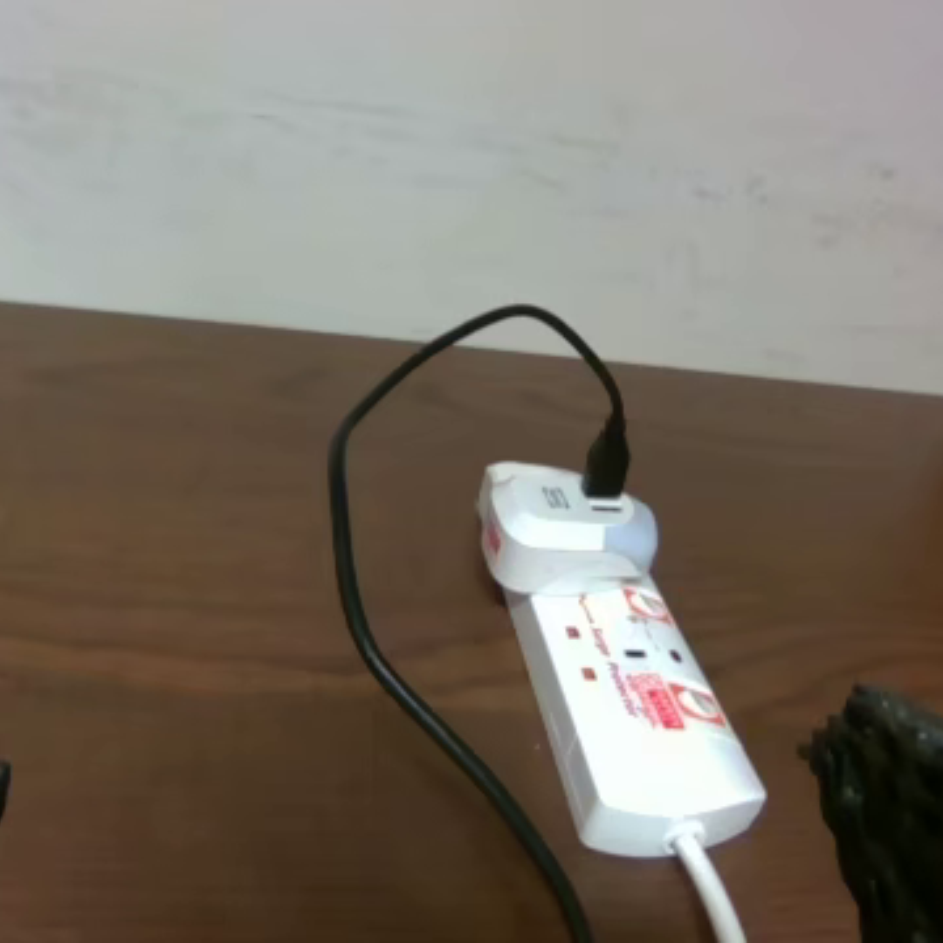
the white adapter at x=661, y=781 depth (from camera): 0.27m
physical length of the white adapter at x=661, y=781: 0.16m
